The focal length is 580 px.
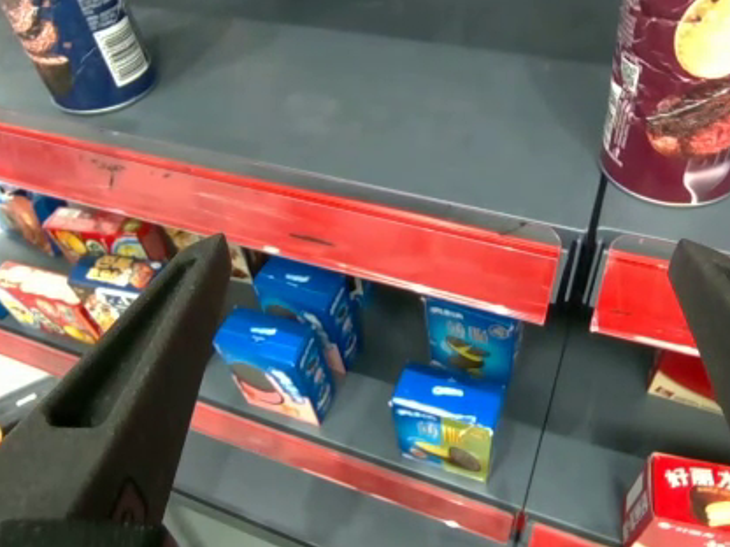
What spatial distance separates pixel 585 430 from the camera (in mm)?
604

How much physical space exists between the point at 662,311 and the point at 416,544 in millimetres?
550

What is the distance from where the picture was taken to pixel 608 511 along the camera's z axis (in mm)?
550

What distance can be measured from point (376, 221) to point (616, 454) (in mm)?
449

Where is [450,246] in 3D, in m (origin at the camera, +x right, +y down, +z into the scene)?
(0.042, -0.013, 0.275)

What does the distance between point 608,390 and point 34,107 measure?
0.59 m

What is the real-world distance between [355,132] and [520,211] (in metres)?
0.11

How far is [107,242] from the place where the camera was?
76.2 cm

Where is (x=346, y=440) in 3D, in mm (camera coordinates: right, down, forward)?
(-19, 185, 637)

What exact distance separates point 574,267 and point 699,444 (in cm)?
44.6

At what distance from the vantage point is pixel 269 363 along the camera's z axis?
1.868ft

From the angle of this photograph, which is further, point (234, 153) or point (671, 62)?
point (234, 153)

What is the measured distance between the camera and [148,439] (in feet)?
0.28

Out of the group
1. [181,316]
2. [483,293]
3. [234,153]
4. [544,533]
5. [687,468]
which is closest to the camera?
[181,316]

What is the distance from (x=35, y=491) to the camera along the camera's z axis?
2.69 inches

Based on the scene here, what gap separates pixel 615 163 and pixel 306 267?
400 mm

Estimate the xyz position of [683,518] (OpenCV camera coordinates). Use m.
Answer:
(0.255, 0.196, 0.435)

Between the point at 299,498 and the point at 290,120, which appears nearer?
the point at 290,120

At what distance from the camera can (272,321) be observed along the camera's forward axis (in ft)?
1.91

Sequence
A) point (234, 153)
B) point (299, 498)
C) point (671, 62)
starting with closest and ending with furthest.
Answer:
point (671, 62)
point (234, 153)
point (299, 498)

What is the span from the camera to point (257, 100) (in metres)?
0.36

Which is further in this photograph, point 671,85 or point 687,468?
point 687,468

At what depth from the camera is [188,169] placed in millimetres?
326
